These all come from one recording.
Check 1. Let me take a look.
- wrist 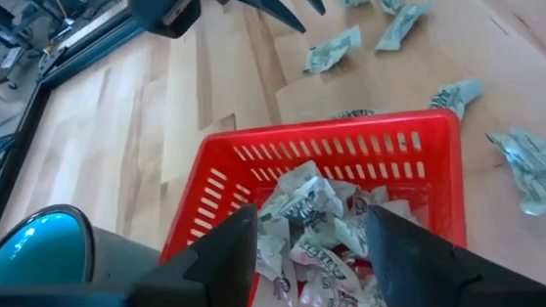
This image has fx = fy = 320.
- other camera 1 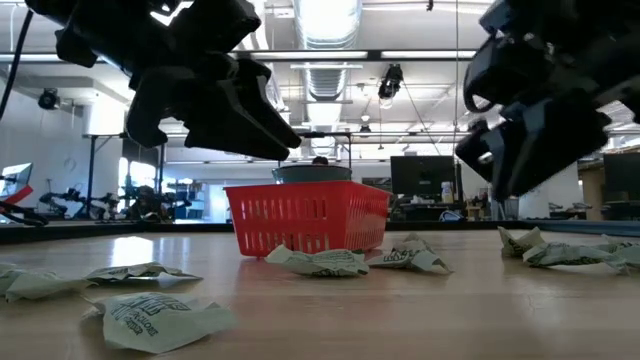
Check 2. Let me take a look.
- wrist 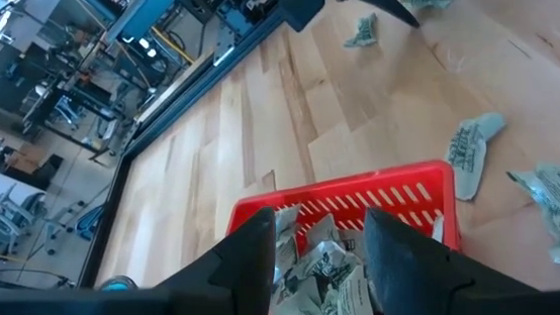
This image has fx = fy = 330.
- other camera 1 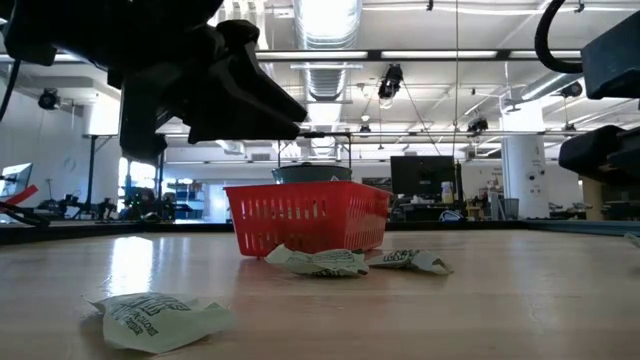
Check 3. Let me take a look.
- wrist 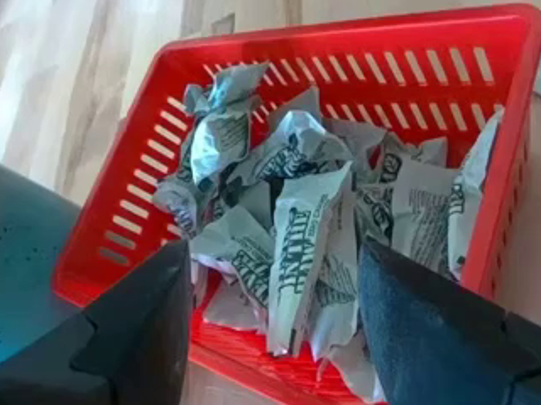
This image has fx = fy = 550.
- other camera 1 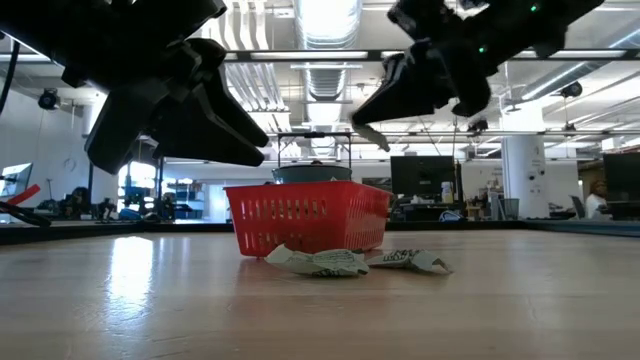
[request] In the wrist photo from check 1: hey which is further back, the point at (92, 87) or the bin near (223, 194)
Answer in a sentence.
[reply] The more distant is the point at (92, 87).
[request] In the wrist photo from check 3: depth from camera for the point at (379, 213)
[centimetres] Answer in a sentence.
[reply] It's roughly 17.7 centimetres from the lens.
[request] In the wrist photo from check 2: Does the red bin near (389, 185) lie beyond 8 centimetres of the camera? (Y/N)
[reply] Y
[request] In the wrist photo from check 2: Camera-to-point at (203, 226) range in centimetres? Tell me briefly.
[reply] Maybe 37.2 centimetres.
